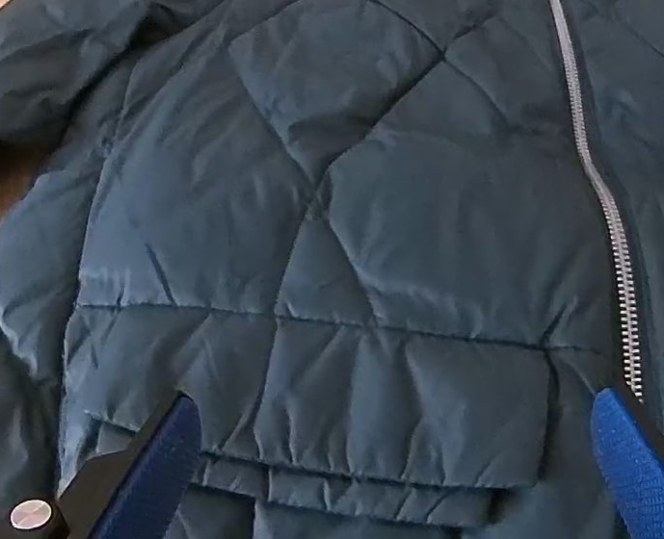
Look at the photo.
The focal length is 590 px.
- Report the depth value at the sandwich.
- no sandwich visible
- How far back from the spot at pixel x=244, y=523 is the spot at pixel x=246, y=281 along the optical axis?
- 0.030 metres
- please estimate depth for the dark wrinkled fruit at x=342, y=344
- no dark wrinkled fruit in this image
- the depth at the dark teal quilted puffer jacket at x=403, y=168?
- 0.207 metres
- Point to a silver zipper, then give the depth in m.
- x=606, y=207, 0.201 metres
